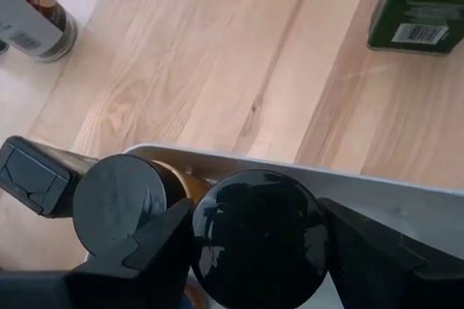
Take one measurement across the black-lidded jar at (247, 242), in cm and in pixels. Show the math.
Real size ≈ 3.8 cm
Opposite edges: (196, 241), (328, 244)
Apparent size = sqrt((328 - 196)^2 + (244 - 241)^2) = 132 px
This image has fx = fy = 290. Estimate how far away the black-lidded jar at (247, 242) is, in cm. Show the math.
Depth = focal length * real size / apparent size = 290 * 3.8 / 132 = 8.3 cm
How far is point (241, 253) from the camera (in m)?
0.083
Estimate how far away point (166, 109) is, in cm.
24.7
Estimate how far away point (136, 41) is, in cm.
26.6
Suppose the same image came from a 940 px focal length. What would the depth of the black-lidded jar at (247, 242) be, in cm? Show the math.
Depth = focal length * real size / apparent size = 940 * 3.8 / 132 = 27.1 cm
